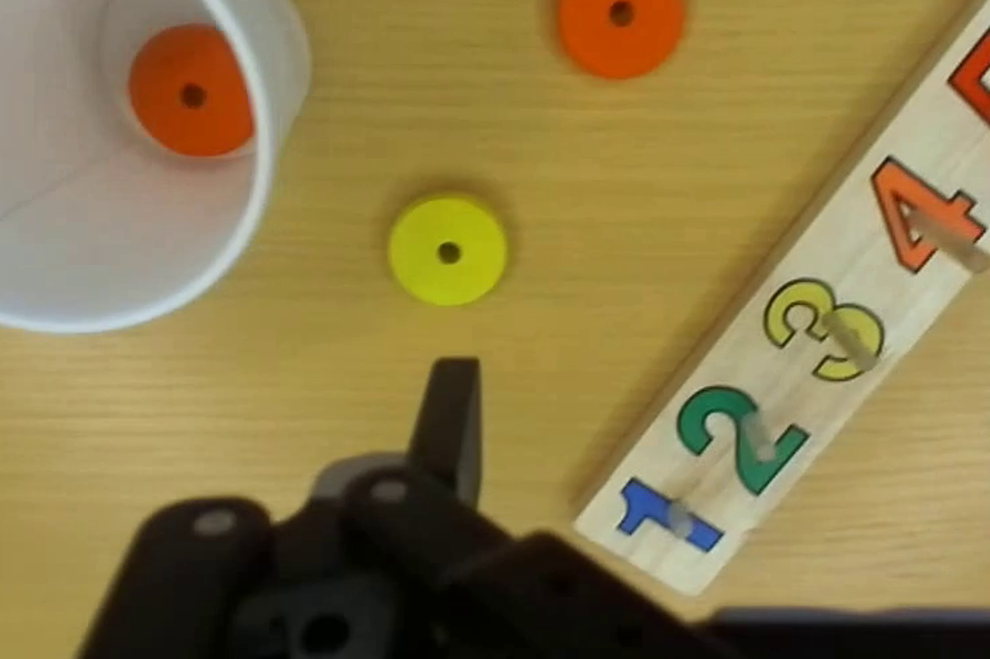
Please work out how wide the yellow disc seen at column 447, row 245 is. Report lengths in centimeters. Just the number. 3.7
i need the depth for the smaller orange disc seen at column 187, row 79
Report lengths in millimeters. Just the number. 276
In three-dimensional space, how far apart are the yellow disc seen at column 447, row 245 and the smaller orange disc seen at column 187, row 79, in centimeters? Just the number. 9.0
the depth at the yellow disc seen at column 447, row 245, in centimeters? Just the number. 30.9
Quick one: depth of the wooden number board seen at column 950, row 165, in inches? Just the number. 11.7
